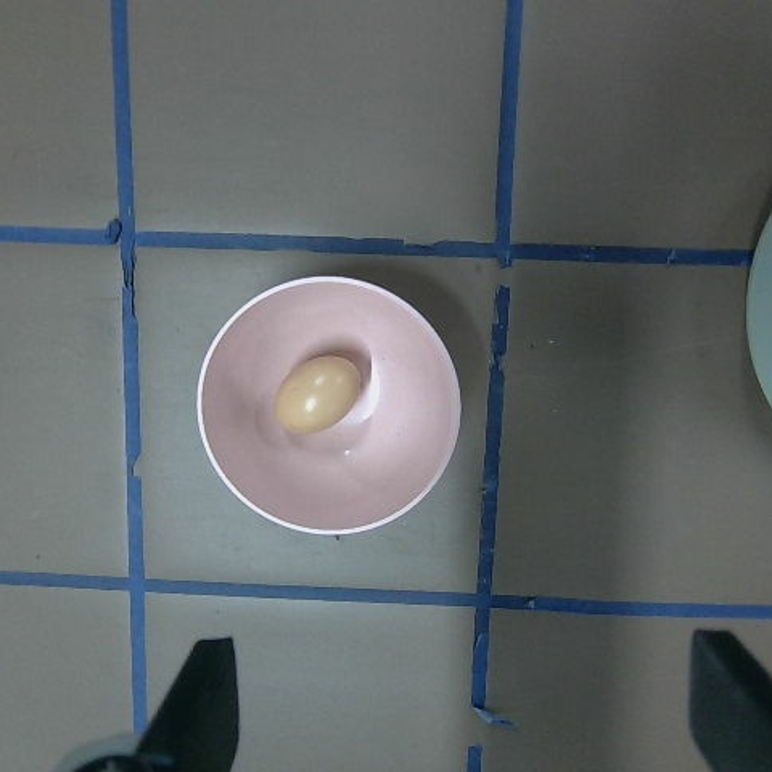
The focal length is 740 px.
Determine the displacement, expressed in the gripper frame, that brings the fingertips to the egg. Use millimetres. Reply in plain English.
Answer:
Measured from the fingertips in the gripper frame, the egg lies 62 mm left, 23 mm up and 296 mm forward.
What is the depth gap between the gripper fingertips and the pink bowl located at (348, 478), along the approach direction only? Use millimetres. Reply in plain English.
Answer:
The approach depth from the fingertips to the pink bowl is about 318 mm.
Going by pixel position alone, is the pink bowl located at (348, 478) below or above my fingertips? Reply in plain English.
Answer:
The pink bowl located at (348, 478) appears above the fingertips in the photo.
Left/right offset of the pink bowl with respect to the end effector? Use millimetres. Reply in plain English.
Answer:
Lining my fingers up with the pink bowl takes a sideways move of 46 mm left.
